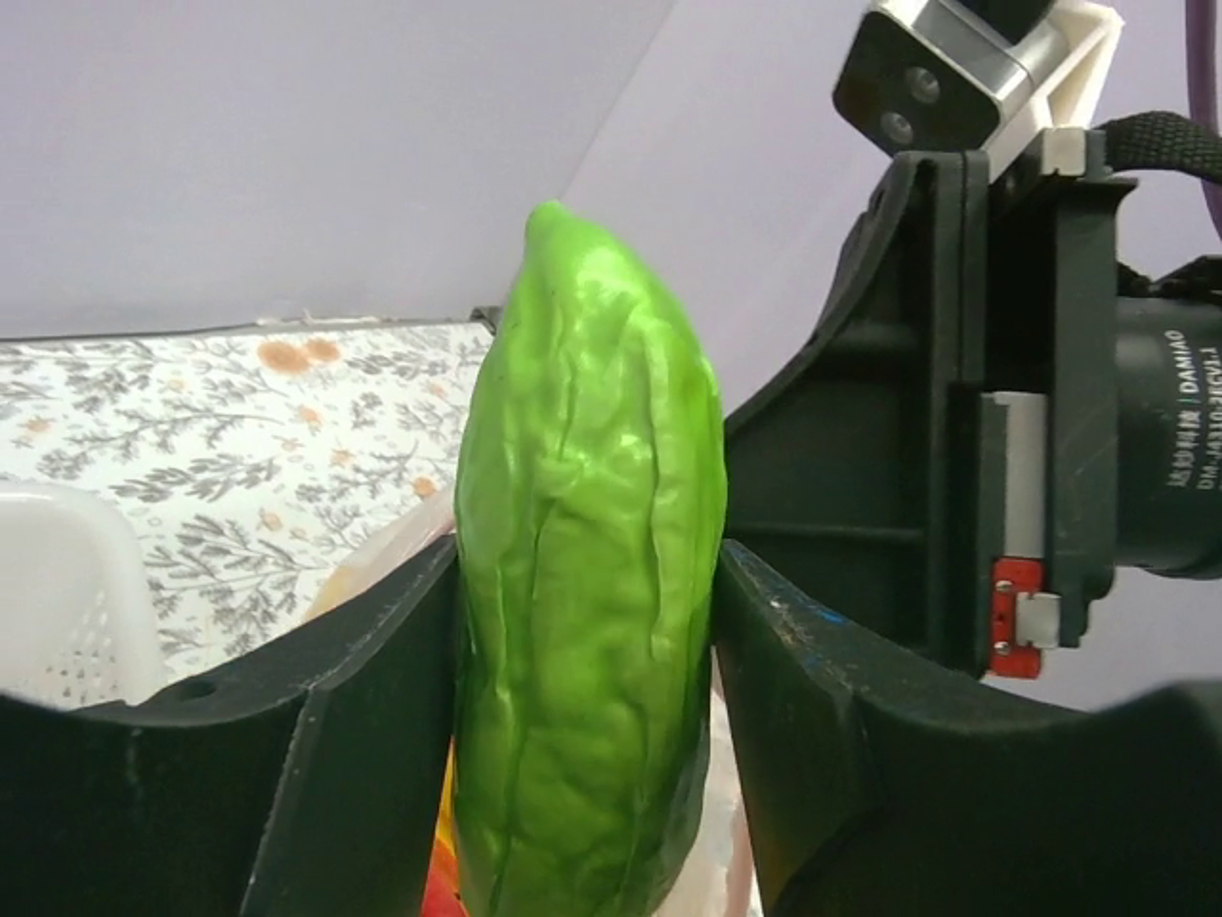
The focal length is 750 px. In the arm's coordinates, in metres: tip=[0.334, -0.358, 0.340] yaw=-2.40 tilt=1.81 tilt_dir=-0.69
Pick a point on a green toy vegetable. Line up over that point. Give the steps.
Green toy vegetable: at (583, 575)
Spot straight below the gripper: below the image
Gap right in the image ≈ -0.013 m
Gap up in the image ≈ -0.032 m, ignoring height (the point only appears above the landing spot because of the viewpoint)
Image right, in the arm's axes = (cos(yaw), sin(yaw)) = (cos(-2.40), sin(-2.40)) = (-0.737, -0.675)
Image up, in the arm's axes = (-sin(yaw), cos(yaw)) = (0.675, -0.737)
Move = gap right × image right + gap up × image up = -0.013 × (-0.737, -0.675) + (-0.032) × (0.675, -0.737) = (-0.012, 0.032) m
New position = tip + move = (0.334, -0.358) + (-0.012, 0.032) = (0.322, -0.326) m
Distance to move = √((-0.012)² + 0.032²) = 0.034 m
Lined up to begin with (within 0.02 m)? 0.034 ≥ 0.02, so no
